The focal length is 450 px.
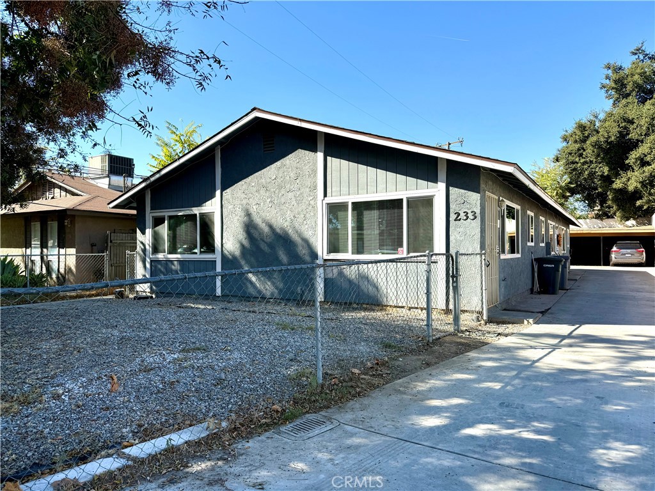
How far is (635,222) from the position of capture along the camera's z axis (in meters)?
35.1

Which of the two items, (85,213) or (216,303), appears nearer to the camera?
(216,303)

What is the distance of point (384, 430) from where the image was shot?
3695mm

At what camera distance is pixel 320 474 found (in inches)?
116

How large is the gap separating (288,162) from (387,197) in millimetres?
2850

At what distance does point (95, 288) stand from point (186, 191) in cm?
1037

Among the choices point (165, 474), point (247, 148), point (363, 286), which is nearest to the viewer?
point (165, 474)

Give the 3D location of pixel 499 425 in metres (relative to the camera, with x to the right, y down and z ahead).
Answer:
(1.46, 1.53, 3.79)

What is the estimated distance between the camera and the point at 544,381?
502cm

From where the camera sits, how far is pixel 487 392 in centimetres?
465

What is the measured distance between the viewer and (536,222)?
15383 mm

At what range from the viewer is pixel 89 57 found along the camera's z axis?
5094 millimetres

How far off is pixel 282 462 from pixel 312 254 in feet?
25.0

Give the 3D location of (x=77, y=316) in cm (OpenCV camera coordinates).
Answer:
(-481, 137, 858)

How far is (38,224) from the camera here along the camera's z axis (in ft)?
61.3

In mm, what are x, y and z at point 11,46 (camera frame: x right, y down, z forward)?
(-3651, -2300, 5160)

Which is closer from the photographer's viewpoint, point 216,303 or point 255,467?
point 255,467

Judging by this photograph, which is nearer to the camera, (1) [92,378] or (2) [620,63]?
(1) [92,378]

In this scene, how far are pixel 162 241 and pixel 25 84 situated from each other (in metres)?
7.98

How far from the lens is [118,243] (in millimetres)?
17781

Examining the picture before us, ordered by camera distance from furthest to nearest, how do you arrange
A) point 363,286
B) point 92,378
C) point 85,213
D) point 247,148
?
1. point 85,213
2. point 247,148
3. point 363,286
4. point 92,378

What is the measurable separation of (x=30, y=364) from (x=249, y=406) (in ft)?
9.22

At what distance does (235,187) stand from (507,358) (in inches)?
324
